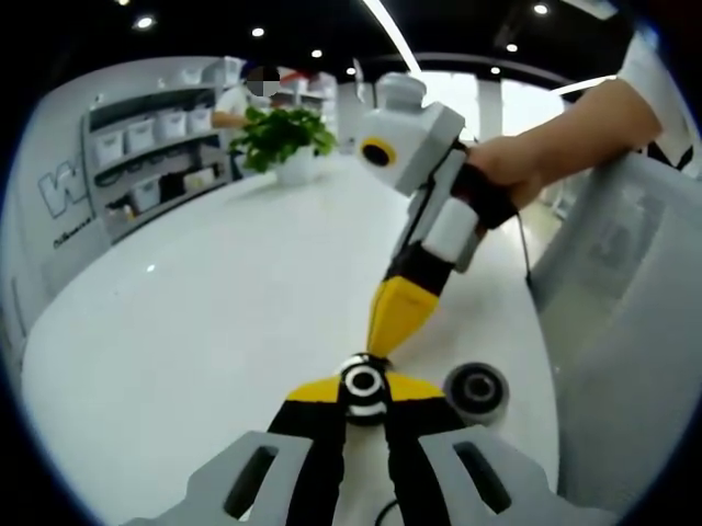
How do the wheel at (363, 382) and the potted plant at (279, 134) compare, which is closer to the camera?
The wheel is nearer the lens.
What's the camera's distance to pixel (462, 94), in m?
About 3.37 m from the camera.
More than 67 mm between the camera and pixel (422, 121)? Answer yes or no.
Yes.
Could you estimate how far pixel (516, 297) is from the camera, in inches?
Depth: 8 in.
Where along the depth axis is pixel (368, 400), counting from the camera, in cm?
Pixel (368, 400) sits about 11 cm away.
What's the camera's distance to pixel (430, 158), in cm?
Its depth is about 13 cm.
